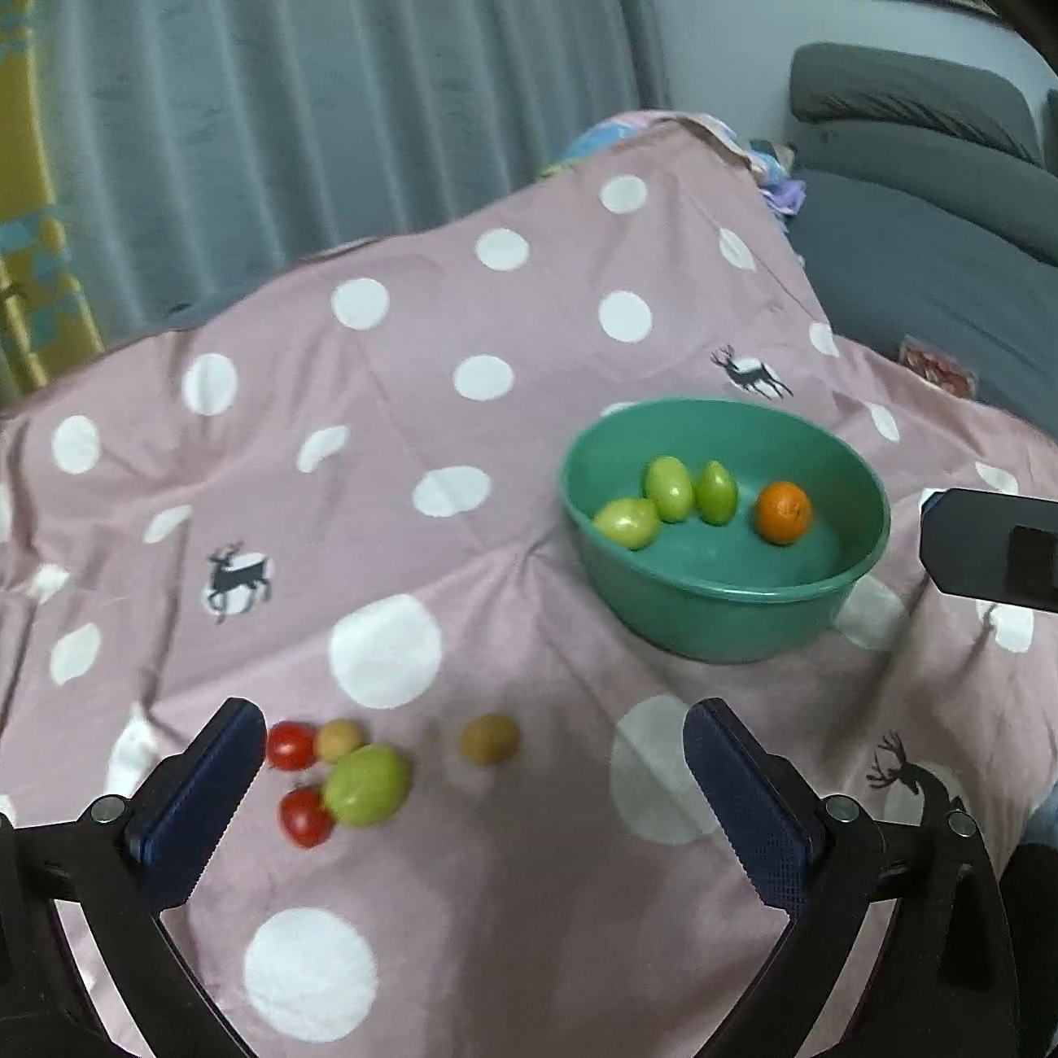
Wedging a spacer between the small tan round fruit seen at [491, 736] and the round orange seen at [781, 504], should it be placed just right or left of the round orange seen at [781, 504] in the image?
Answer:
Left.
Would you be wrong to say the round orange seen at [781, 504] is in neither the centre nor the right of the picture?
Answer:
Yes.
